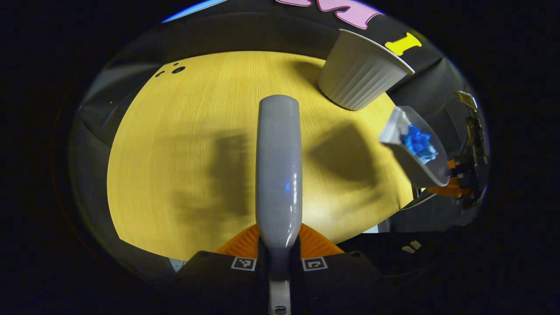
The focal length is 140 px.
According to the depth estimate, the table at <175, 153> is 0.212 metres from the camera.
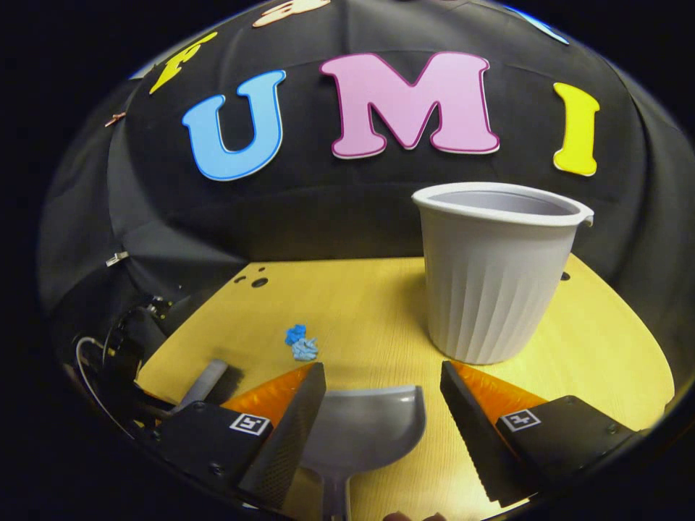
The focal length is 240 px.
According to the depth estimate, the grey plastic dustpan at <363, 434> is 0.196 metres from the camera.
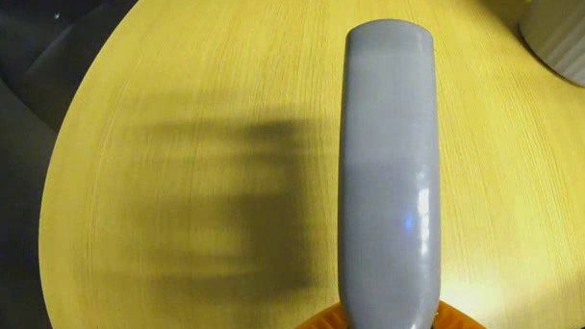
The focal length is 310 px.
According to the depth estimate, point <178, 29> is 0.390 metres from the camera.
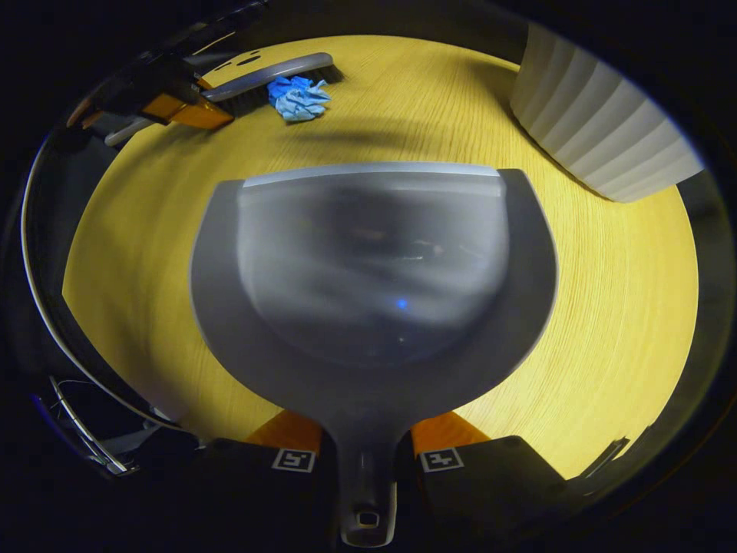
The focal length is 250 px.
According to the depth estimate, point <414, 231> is 0.141 metres from the camera.
